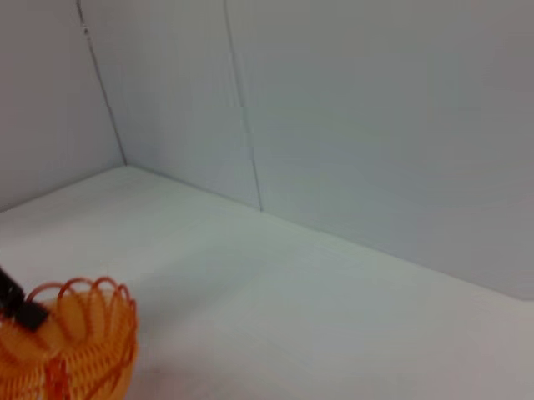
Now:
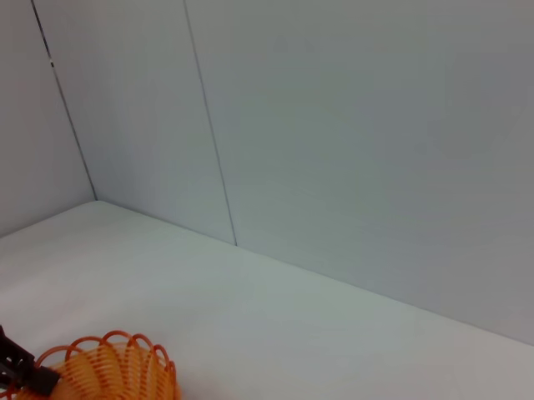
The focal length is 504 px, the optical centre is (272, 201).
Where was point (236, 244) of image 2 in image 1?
[261, 209]
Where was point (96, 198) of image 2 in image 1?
[125, 163]
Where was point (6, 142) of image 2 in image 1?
[40, 106]
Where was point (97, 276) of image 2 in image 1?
[127, 236]
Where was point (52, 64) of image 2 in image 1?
[85, 30]
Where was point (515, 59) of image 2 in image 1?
out of view
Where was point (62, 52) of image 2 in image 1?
[93, 16]
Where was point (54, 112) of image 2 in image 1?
[86, 77]
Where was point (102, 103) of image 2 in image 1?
[132, 68]
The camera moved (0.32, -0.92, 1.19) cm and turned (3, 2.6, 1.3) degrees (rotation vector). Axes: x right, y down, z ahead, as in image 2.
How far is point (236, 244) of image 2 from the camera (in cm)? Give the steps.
Same point in image 1: (261, 209)
Lens distortion: small
Corrected for the turn = (261, 209) rotated by (-3, -2.6, -1.3) degrees = (239, 236)
Parallax in y = 236 − 244 = -8 px, too small to triangulate
Depth by eye ≈ 65.1 cm
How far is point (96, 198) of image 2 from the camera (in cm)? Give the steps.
Same point in image 1: (125, 163)
Lens distortion: small
Corrected for the turn = (125, 163) rotated by (-3, -2.6, -1.3) degrees = (100, 193)
Parallax in y = 193 − 198 = -5 px, too small to triangulate
Depth by eye ≈ 92.8 cm
